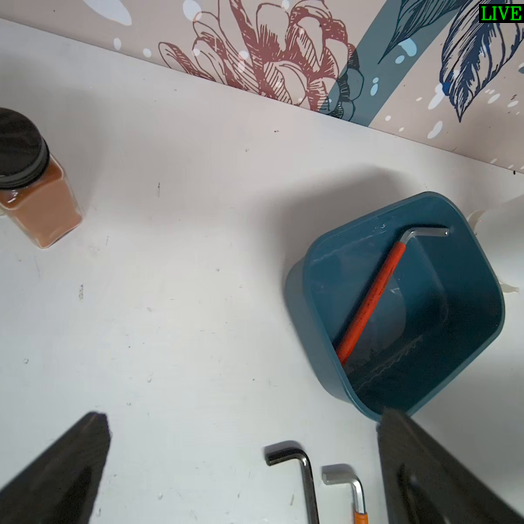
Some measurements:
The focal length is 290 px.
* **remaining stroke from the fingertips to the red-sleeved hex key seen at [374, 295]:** 217 mm
